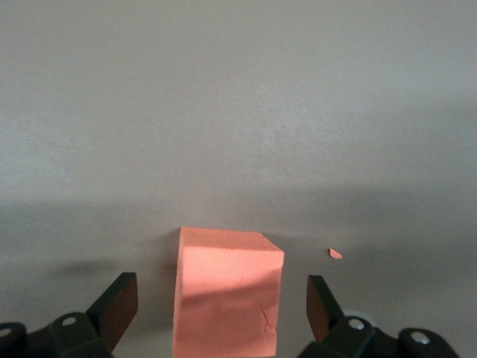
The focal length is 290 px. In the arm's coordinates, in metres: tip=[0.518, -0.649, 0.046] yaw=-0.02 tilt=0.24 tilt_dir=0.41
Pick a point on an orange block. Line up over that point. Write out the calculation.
Orange block: pixel (229, 270)
Where the gripper would land: (222, 291)
Error right in the image ~ 0.002 m
Error up in the image ~ 0.017 m
Image right, in the arm's axes = (cos(yaw), sin(yaw)) = (cos(-0.02), sin(-0.02)) = (1.000, -0.020)
Image up, in the arm's axes = (-sin(yaw), cos(yaw)) = (0.020, 1.000)
Move = error right * image right + error up * image up = 0.002 * (1.000, -0.020) + 0.017 * (0.020, 1.000) = (0.002, 0.017) m
New position = tip + move = (0.518, -0.649) + (0.002, 0.017) = (0.520, -0.632) m
Distance to move = sqrt(0.002**2 + 0.017**2) = 0.017 m
Lined up to begin with (within 0.02 m)? 0.017 < 0.02, so yes
